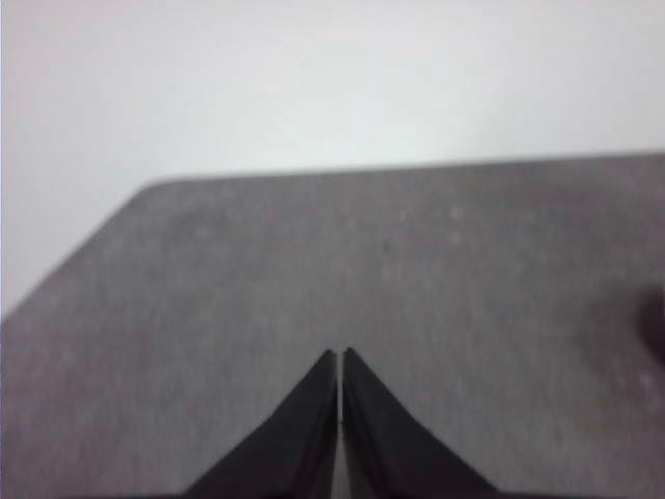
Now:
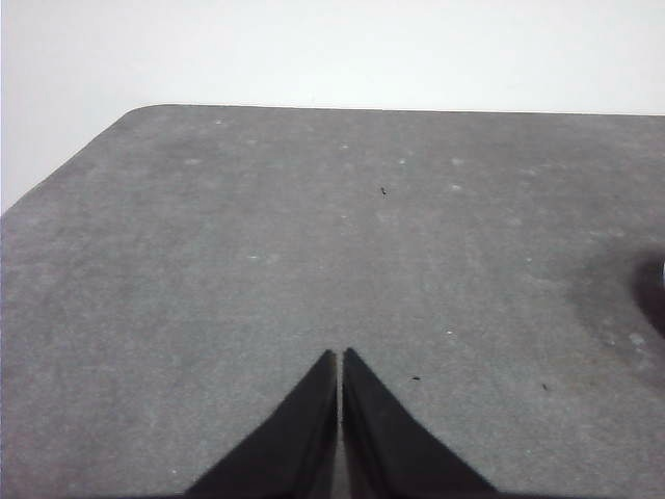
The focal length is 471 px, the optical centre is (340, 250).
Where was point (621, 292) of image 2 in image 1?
[627, 332]
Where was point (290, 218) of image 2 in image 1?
[298, 281]
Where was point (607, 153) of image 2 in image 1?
[602, 194]
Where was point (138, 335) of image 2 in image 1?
[156, 407]
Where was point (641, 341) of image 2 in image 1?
[650, 381]
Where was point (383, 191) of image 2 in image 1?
[387, 248]
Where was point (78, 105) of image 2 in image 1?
[95, 186]
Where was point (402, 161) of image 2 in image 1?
[403, 217]
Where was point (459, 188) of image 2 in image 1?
[461, 239]
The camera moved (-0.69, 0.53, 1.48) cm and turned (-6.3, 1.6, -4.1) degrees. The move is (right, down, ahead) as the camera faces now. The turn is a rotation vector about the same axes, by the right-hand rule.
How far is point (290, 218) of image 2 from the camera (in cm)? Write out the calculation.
In image 1: (298, 281)
Lens distortion: small
With the camera's turn undone = (298, 281) rotated by (6.3, -1.6, 4.1) degrees = (284, 226)
Shift in y = 226 - 218 = 8 px, too small to triangulate
Depth ≈ 41.7 cm
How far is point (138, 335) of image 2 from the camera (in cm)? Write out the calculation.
In image 1: (156, 407)
Lens distortion: small
With the camera's turn undone = (156, 407) rotated by (6.3, -1.6, 4.1) degrees = (137, 339)
Shift in y = 339 - 335 = 4 px, too small to triangulate
Depth ≈ 29.3 cm
